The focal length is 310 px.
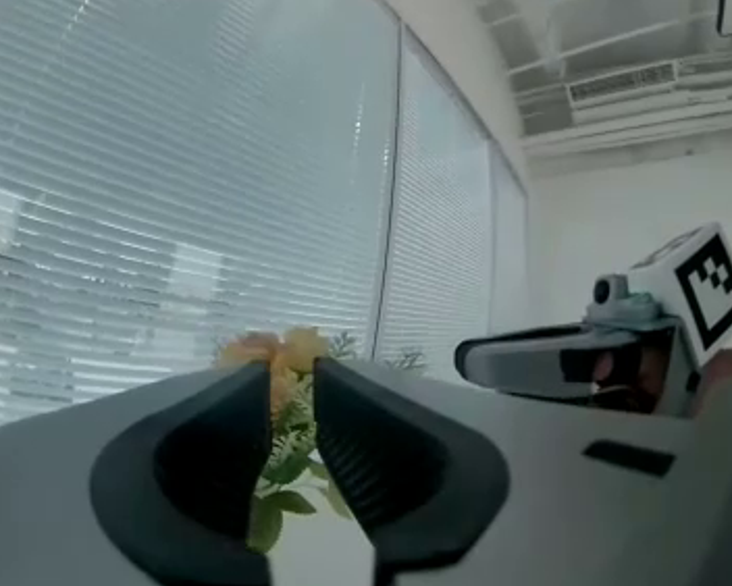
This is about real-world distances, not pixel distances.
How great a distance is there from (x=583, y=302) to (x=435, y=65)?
2489 millimetres

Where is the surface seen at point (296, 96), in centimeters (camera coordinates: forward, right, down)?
(66.5, -15.9, -48.7)

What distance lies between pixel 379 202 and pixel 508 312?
1.671 m

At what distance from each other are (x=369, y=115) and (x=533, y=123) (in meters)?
2.893

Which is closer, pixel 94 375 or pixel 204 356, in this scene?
pixel 94 375

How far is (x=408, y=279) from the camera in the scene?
108.3 centimetres

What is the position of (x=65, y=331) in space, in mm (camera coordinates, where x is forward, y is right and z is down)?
(356, -450, 87)

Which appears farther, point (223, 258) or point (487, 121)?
point (487, 121)

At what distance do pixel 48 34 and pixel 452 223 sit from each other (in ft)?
4.774

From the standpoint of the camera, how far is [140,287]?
0.447 m

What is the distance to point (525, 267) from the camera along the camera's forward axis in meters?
2.724

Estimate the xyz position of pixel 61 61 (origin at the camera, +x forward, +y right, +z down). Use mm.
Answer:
(258, -478, -353)

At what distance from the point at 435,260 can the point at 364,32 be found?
896mm

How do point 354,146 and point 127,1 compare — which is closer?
point 127,1

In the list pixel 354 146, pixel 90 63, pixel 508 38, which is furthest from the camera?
pixel 508 38

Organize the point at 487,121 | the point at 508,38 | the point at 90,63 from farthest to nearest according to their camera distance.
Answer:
1. the point at 508,38
2. the point at 487,121
3. the point at 90,63

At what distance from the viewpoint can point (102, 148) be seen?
35.5 cm

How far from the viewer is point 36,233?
300 mm

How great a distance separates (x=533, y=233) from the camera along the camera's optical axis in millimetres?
2970

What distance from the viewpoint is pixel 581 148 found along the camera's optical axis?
8.538 ft

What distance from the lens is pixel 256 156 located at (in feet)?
1.963

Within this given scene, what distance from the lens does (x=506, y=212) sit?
7.196ft

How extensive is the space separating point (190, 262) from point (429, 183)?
0.970m
